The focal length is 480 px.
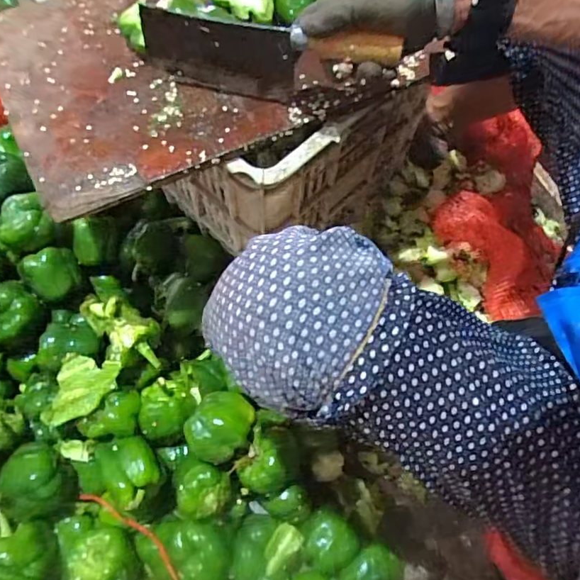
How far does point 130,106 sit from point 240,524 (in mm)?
469

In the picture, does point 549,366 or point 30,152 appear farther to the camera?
point 30,152

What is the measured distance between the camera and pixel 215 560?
1.723ft

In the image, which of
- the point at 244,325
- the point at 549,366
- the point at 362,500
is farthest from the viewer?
the point at 362,500

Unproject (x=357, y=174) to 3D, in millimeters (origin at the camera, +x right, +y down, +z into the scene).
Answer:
(94, -163, 675)

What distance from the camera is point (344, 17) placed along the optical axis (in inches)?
15.65

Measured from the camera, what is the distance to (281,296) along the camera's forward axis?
0.870 ft

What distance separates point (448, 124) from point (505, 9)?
0.41 m

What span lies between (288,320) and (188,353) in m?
0.46

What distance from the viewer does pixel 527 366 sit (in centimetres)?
35.0

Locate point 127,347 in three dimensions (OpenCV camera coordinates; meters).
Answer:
(-0.193, 0.067, 0.579)

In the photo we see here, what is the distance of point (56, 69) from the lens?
51.4 cm

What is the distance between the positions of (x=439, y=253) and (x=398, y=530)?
400 millimetres

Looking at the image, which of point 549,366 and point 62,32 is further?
point 62,32

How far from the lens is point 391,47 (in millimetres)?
413

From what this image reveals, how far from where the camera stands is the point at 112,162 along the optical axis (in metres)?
0.46

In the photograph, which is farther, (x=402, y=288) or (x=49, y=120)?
(x=49, y=120)

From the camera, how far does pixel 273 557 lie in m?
0.54

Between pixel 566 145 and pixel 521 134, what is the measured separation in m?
0.32

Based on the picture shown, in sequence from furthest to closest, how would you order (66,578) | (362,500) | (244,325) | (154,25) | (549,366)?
(362,500)
(66,578)
(154,25)
(549,366)
(244,325)

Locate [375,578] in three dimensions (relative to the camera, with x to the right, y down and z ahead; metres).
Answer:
(0.094, 0.319, 0.547)

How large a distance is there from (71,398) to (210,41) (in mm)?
412

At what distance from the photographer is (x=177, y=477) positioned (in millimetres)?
547
